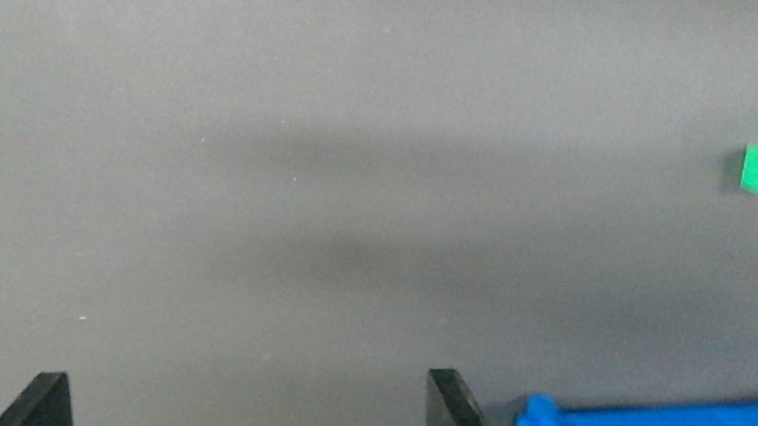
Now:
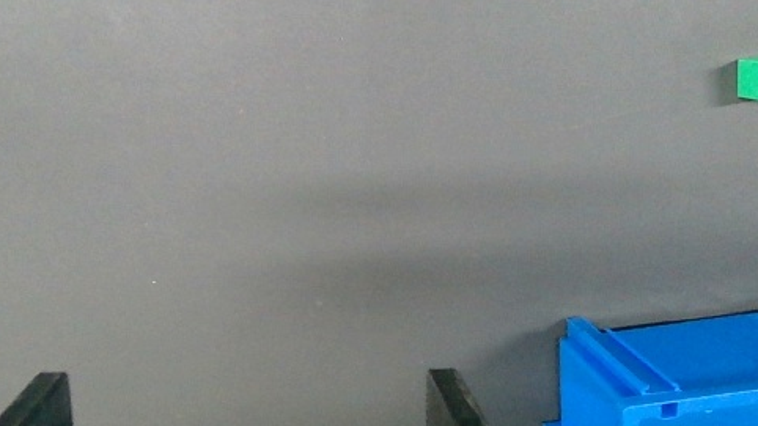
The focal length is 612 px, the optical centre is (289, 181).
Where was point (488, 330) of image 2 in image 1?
hidden
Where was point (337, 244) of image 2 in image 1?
[294, 295]
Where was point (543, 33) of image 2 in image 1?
[550, 92]
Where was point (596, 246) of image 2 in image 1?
[571, 322]
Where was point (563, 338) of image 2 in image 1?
[522, 415]
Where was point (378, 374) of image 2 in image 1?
out of view
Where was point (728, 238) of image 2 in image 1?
[706, 327]
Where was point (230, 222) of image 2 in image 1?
[177, 260]
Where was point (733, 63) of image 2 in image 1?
[742, 150]
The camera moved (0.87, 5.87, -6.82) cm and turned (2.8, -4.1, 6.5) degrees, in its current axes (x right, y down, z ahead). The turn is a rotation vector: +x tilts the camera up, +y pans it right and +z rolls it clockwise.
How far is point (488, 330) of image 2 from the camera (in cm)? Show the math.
Match in image 1: hidden, so can't triangulate
Depth by eye ≈ 60.5 cm
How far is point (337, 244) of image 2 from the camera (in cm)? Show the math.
Match in image 1: (294, 295)
Lens distortion: small
Corrected for the turn = (294, 295) rotated by (-2.8, 4.1, -6.5) degrees = (353, 323)
Shift in y = 323 - 244 = 79 px
Pixels from centre = 323 - 181 = 142 px
Depth = (focal length × move down - pixels from centre × move ahead) / shift = (612 × 5.87 - 142 × (-6.82)) / 79 = (3592.44 - (-968.44)) / 79 = 4560.88 / 79 = 57.7 cm
